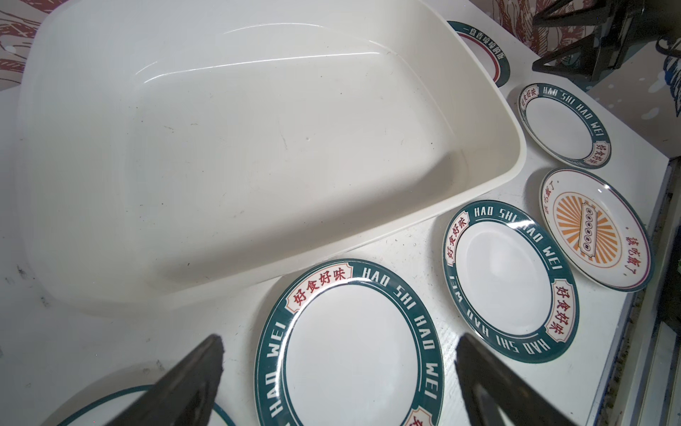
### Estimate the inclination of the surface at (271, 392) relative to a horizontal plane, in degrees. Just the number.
24

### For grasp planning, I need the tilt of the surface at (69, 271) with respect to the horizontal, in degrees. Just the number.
81

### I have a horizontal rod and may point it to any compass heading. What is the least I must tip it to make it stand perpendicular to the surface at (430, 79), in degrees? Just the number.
10

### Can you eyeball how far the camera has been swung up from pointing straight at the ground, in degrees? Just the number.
27

